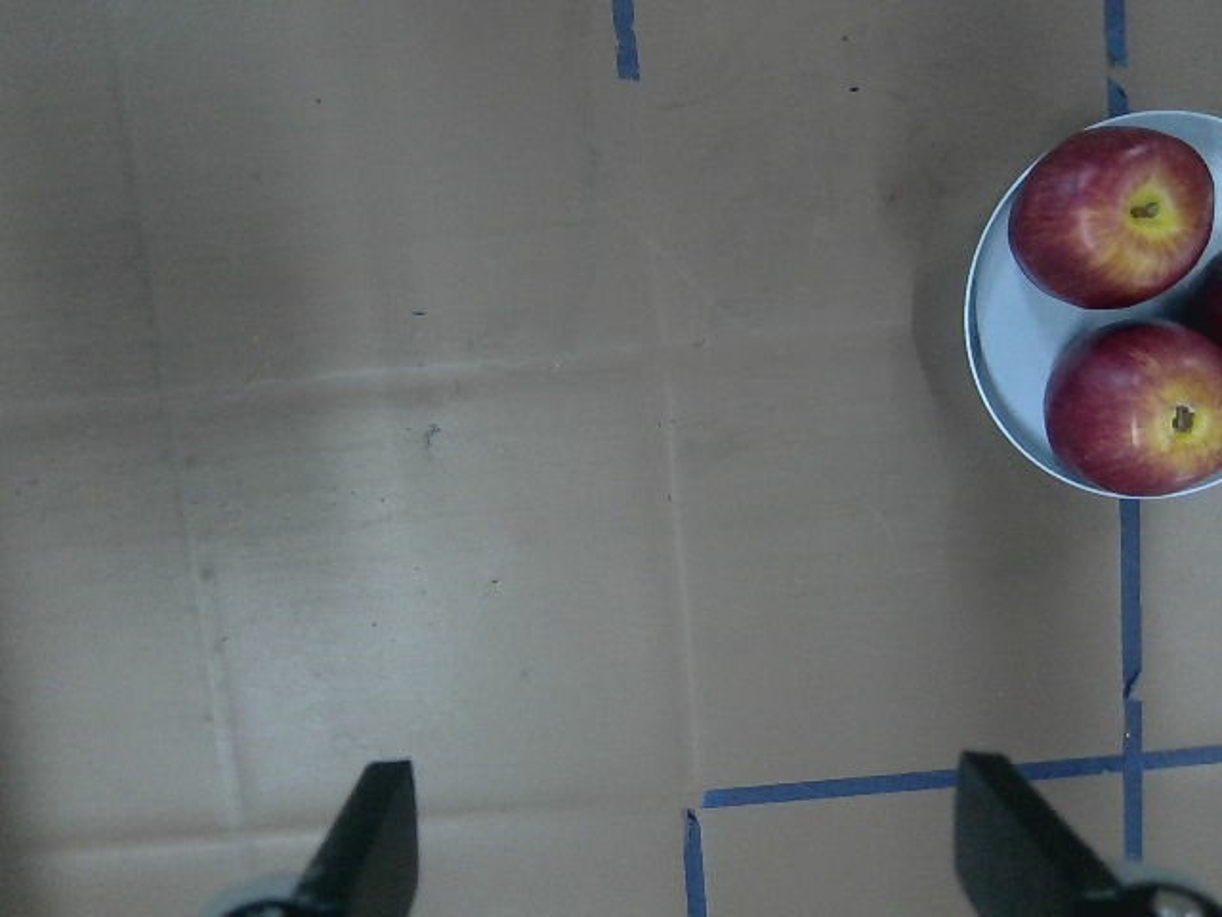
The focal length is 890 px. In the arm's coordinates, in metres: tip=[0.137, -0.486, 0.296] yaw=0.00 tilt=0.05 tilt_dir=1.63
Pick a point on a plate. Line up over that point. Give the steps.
Plate: at (1016, 325)
Going straight down, the gripper lands at: (645, 542)
Gap right in the picture ≈ 0.184 m
Gap up in the picture ≈ 0.105 m
Picture right, in the arm's axes = (cos(yaw), sin(yaw)) = (cos(0.00), sin(0.00)) = (1.000, 0.000)
Picture up, in the arm's axes = (-sin(yaw), cos(yaw)) = (0.000, 1.000)
Move = gap right * picture right + gap up * picture up = 0.184 * (1.000, 0.000) + 0.105 * (0.000, 1.000) = (0.184, 0.105) m
Goal = tip + move = (0.137, -0.486) + (0.184, 0.105) = (0.321, -0.381) m
Length of the move = sqrt(0.184^2 + 0.105^2) = 0.212 m
Lined up before moving (within 0.02 m)? 0.212 >= 0.02, so no
